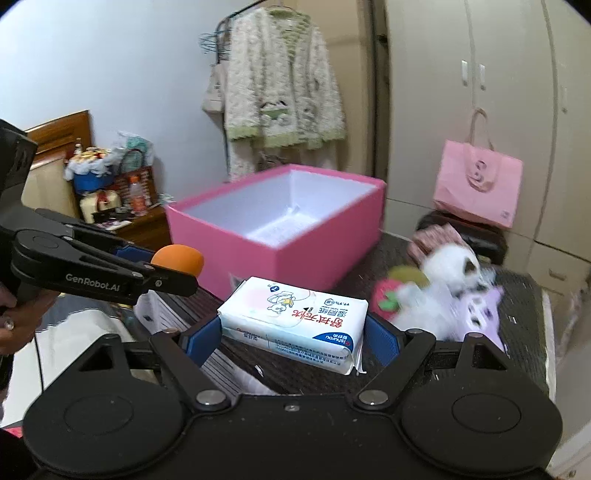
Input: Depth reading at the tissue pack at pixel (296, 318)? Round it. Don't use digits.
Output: thirteen centimetres
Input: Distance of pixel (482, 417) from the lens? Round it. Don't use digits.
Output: four centimetres
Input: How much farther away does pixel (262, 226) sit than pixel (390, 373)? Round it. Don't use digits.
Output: forty-six centimetres
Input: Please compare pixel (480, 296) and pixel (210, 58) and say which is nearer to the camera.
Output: pixel (480, 296)
